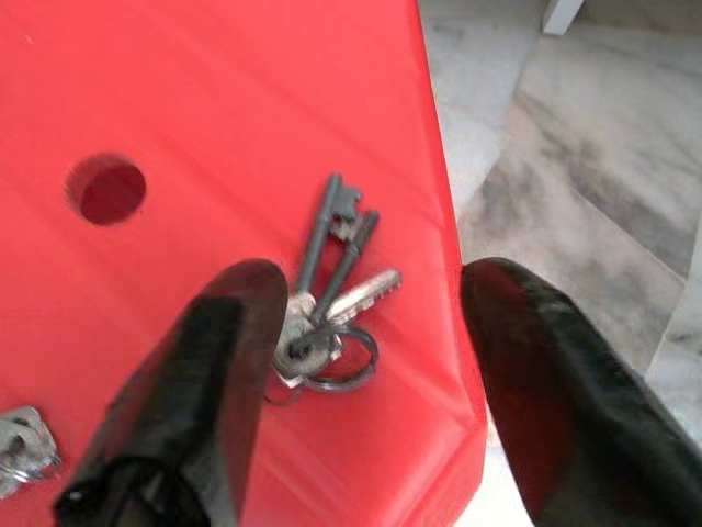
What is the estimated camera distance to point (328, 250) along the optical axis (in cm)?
16.1

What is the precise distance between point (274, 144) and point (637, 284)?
0.630m

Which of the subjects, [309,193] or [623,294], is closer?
[309,193]

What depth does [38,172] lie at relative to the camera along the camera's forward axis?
17.6cm

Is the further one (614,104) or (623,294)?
(614,104)

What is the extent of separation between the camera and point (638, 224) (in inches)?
25.64

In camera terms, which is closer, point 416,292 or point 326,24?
point 416,292

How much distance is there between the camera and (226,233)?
0.165 m

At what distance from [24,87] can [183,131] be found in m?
0.074

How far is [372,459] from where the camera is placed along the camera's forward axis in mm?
137

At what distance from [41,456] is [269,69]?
6.50 inches

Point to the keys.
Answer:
[329, 295]

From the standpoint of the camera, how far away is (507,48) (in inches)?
30.32

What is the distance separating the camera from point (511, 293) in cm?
7.9

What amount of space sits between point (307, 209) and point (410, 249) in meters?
0.041

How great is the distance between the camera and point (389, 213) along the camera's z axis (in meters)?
0.166

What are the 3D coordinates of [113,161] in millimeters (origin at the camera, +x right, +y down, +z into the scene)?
(-95, -39, 180)

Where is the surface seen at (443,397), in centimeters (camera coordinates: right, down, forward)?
(3.1, 4.6, 14.4)
